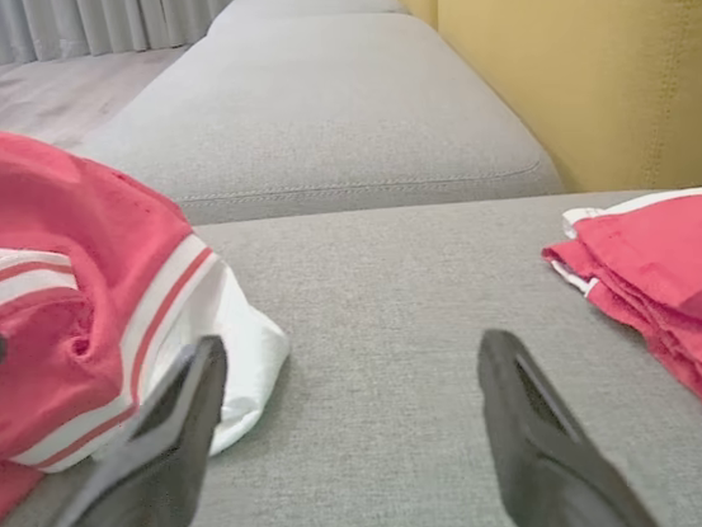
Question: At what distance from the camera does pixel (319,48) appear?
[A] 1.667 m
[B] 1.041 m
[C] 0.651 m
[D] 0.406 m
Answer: [B] 1.041 m

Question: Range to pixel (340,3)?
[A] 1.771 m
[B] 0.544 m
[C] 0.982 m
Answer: [A] 1.771 m

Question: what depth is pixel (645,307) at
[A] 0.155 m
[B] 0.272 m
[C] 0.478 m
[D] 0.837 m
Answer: [B] 0.272 m

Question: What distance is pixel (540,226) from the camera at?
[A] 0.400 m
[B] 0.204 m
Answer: [A] 0.400 m

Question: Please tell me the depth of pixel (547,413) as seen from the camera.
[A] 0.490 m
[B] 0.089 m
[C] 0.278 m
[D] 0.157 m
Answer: [B] 0.089 m

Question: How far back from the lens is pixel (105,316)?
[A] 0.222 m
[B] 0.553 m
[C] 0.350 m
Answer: [A] 0.222 m

